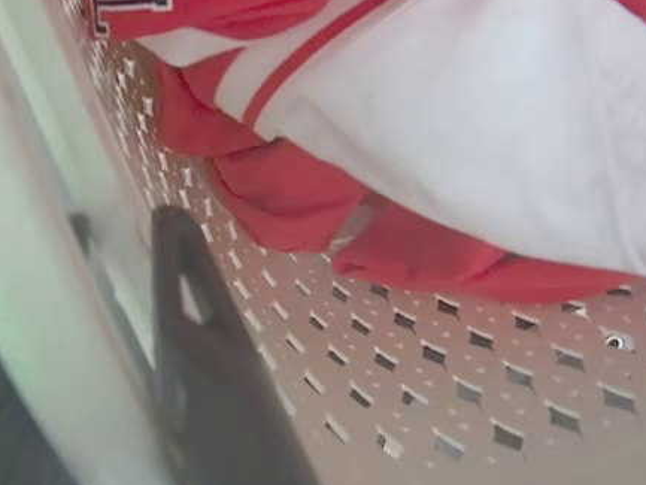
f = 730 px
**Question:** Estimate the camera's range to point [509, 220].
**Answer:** About 18.4 cm

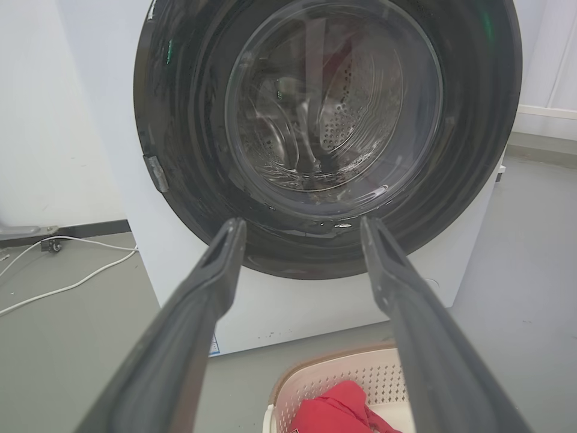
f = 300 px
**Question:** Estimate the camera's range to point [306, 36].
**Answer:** About 36.9 cm

